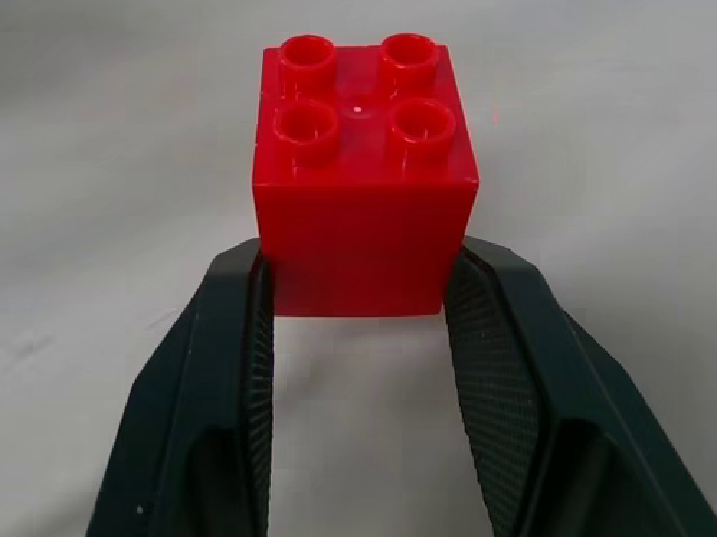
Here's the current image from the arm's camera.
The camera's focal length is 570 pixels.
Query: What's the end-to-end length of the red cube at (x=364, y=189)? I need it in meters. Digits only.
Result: 0.044
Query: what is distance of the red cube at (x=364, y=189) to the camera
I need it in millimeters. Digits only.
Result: 77
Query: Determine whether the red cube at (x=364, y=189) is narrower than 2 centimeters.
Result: No
